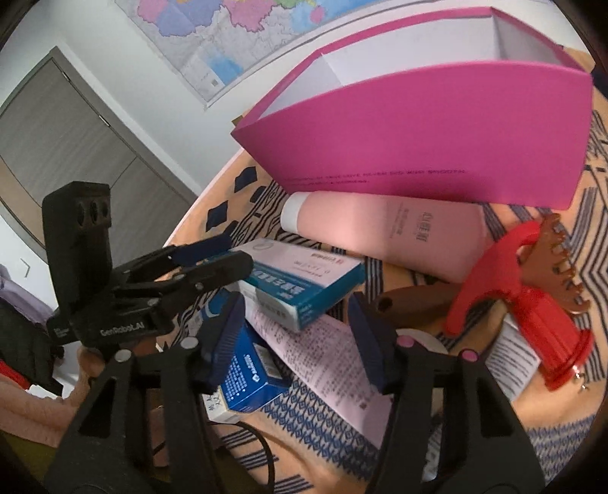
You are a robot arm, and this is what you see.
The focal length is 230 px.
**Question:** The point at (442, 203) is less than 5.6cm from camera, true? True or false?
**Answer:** false

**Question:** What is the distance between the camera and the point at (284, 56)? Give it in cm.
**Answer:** approximately 37.1cm

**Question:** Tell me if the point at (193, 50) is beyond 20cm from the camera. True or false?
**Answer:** true

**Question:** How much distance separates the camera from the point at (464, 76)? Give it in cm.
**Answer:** approximately 6.8cm

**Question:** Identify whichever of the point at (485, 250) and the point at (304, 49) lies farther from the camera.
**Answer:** the point at (304, 49)

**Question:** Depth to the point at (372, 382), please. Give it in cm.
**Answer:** approximately 7.1cm

